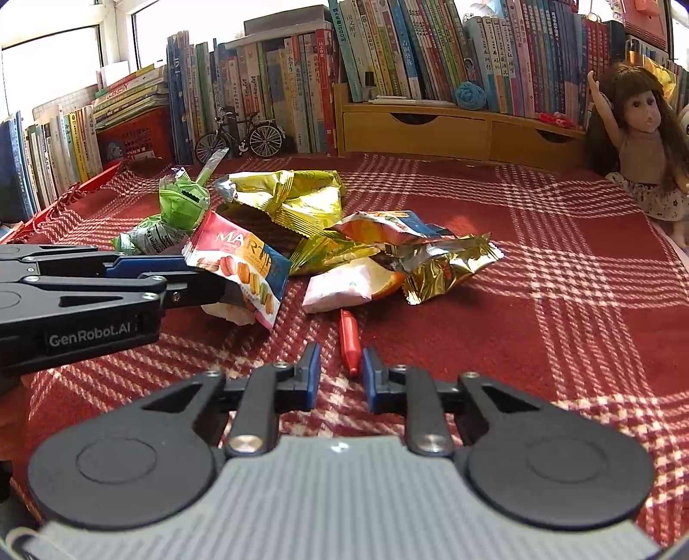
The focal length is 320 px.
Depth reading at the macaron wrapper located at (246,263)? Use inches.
7.0
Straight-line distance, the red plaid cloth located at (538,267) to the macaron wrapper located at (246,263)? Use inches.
8.8
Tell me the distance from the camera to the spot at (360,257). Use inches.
8.5
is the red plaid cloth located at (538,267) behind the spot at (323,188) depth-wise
No
